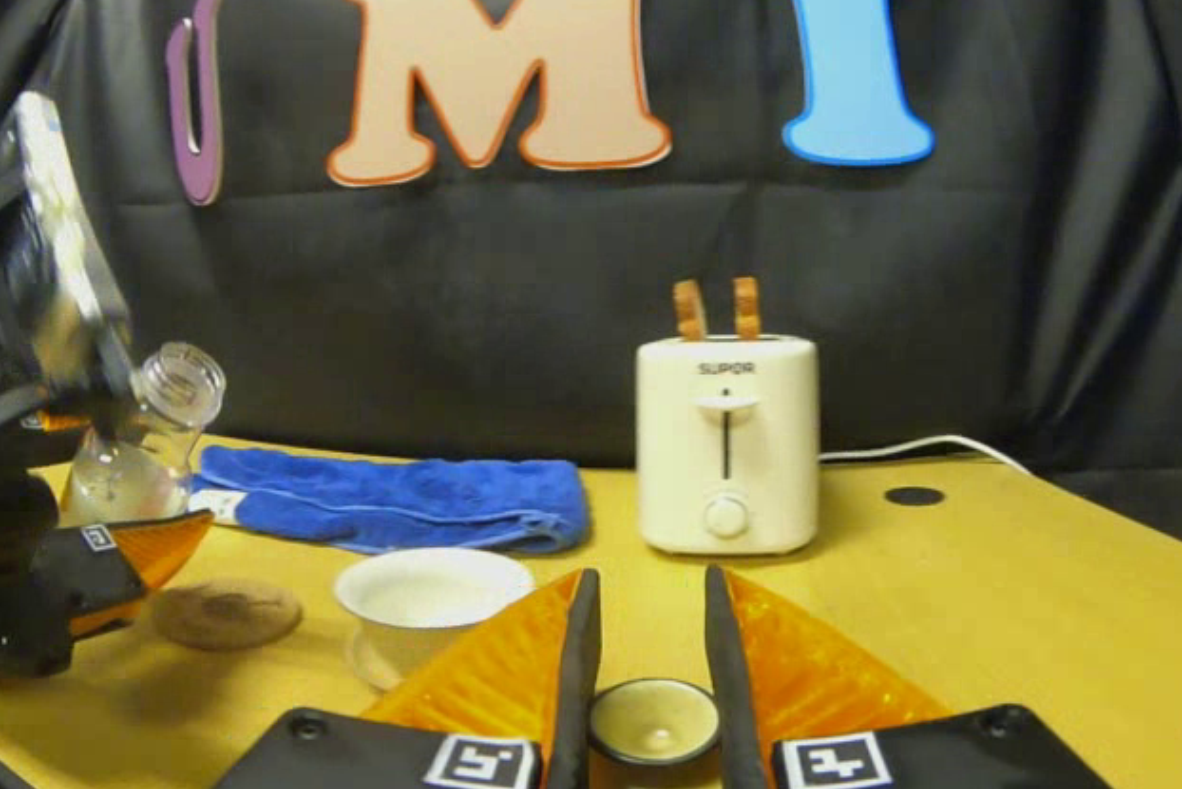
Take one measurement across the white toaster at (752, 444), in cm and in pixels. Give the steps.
Actual size ≈ 12.7 cm
Opposite edges: (637, 444), (818, 444)
Size in pixels = 818 − 637 = 181 px
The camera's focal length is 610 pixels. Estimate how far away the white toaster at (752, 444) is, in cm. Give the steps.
Depth = focal length × actual size / size in pixels = 610 × 12.7 / 181 = 42.8 cm
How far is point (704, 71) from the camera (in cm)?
62.1
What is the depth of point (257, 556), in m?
0.349
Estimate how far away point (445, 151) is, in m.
0.616
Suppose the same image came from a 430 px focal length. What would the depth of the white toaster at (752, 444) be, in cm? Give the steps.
Depth = focal length × actual size / size in pixels = 430 × 12.7 / 181 = 30.2 cm
